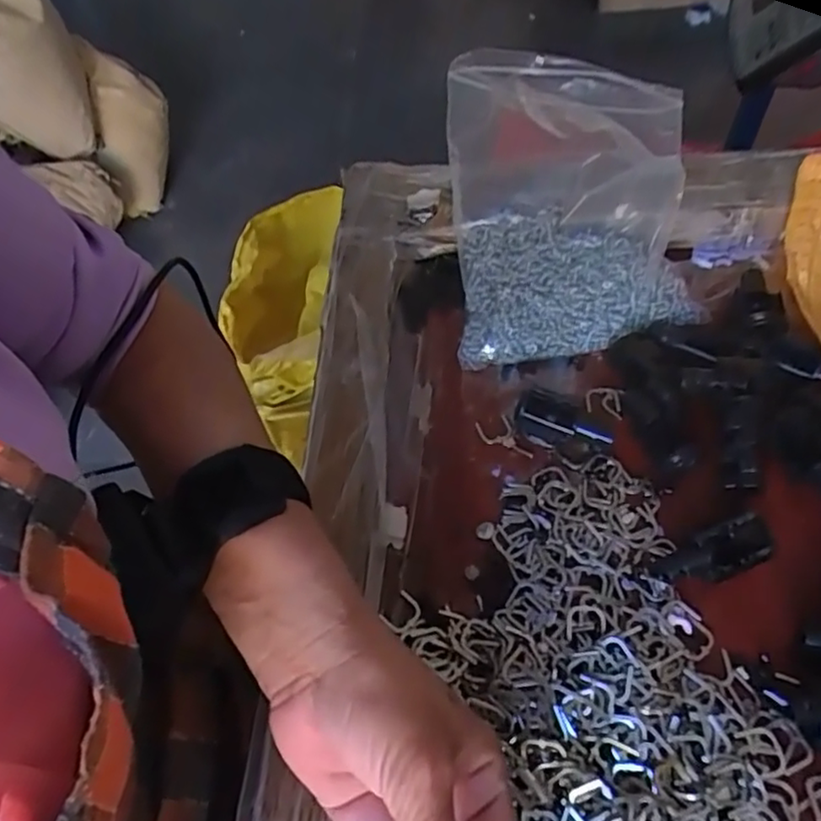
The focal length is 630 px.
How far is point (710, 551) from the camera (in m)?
0.29
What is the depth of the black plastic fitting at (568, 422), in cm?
35.1
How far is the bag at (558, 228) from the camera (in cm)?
42.8
